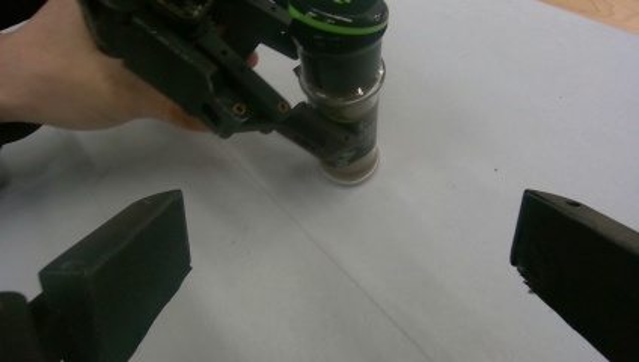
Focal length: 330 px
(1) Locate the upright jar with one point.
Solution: column 342, row 97
